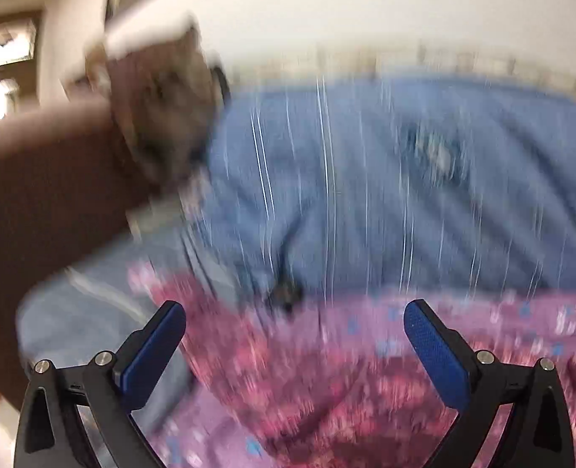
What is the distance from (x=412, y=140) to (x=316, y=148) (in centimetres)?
18.5

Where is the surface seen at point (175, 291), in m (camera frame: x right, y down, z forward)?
(-0.200, 0.102, 0.423)

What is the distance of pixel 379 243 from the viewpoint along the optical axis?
442 millimetres

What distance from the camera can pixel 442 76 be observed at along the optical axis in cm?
44.6

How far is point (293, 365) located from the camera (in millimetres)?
347

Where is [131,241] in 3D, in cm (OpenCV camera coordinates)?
(-35.3, 1.9, 51.0)

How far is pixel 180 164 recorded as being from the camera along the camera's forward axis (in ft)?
2.04

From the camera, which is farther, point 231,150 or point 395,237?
point 231,150

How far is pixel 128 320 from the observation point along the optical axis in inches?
13.40

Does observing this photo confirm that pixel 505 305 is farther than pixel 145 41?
No

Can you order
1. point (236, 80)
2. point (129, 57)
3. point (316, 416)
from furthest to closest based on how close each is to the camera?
point (236, 80) > point (129, 57) > point (316, 416)

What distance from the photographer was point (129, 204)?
549 millimetres

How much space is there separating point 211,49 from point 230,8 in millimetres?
177

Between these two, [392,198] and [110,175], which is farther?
[110,175]

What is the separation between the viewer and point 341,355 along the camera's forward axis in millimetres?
353

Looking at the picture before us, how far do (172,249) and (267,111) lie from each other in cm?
35.8

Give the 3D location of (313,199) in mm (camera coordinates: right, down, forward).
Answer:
(49, -66, 494)

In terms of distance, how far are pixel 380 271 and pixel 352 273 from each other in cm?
5.2

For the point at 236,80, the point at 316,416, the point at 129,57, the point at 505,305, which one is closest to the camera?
the point at 316,416

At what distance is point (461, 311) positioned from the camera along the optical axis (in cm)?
35.6

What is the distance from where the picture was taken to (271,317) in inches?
18.18

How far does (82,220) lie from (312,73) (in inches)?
28.08

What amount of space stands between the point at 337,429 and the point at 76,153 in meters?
0.65
